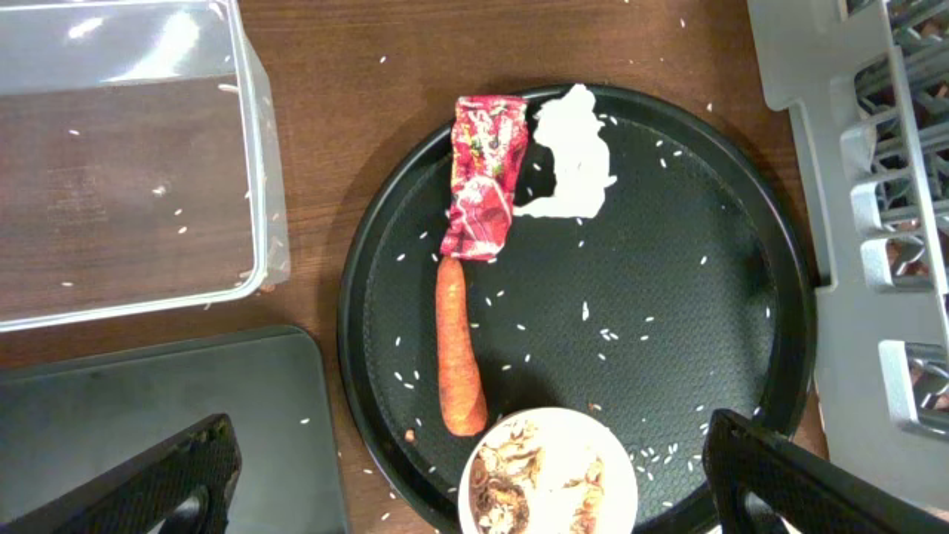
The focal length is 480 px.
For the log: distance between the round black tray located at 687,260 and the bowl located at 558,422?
165 millimeters

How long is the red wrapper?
117 millimeters

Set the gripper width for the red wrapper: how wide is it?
46 millimeters

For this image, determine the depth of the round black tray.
384 millimeters

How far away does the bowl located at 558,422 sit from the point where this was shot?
345 millimeters

